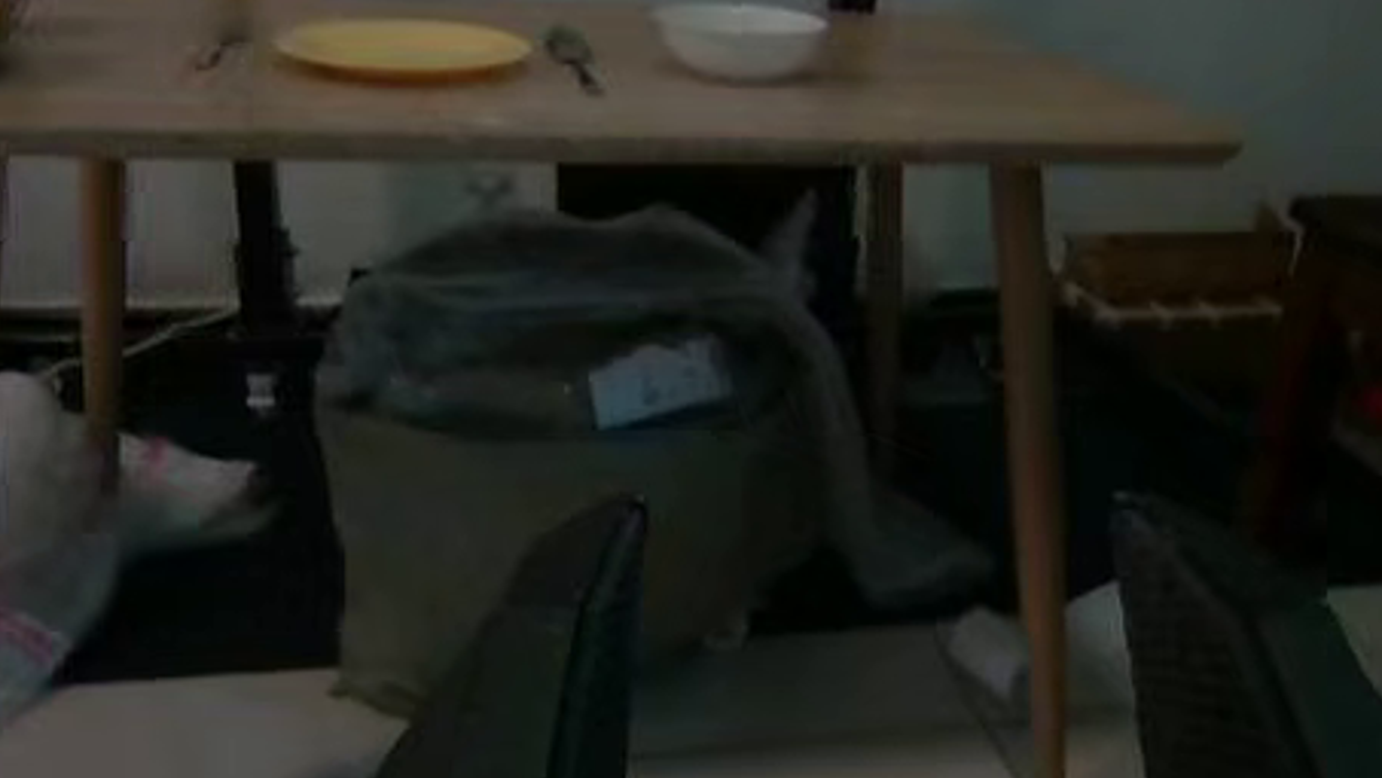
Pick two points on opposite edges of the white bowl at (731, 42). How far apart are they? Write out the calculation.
True span ≈ 12.5 cm
Endpoints: (663, 42), (822, 42)
Apparent span = 822 - 663 = 159 px
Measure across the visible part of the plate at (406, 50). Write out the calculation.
True span ≈ 18.9 cm
Endpoints: (279, 50), (532, 50)
Apparent span = 532 - 279 = 253 px
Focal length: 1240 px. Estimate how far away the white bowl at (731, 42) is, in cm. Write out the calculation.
Depth = focal length × true span / apparent span = 1240 × 12.5 / 159 = 97.5 cm
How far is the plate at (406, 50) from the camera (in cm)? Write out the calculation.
Depth = focal length × true span / apparent span = 1240 × 18.9 / 253 = 92.6 cm
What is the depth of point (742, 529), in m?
1.161
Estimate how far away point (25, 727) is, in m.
1.155
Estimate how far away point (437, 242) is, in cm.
124.2
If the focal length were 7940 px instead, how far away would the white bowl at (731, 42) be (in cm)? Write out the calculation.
Depth = focal length × true span / apparent span = 7940 × 12.5 / 159 = 624.2 cm
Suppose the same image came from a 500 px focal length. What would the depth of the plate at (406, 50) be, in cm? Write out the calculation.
Depth = focal length × true span / apparent span = 500 × 18.9 / 253 = 37.4 cm
